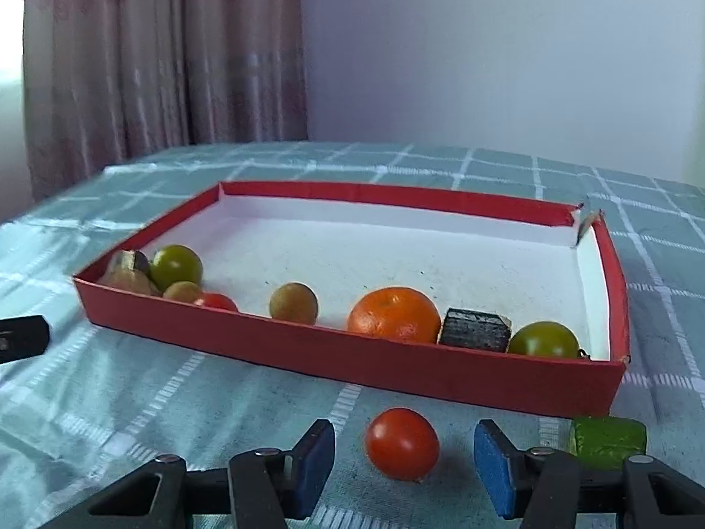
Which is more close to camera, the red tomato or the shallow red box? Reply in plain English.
It's the red tomato.
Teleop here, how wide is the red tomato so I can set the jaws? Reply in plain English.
The red tomato: about 29 millimeters.
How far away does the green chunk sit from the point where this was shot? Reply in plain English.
The camera is 148 millimeters from the green chunk.
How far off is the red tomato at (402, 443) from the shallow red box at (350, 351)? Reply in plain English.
Best guess: 53 millimeters.
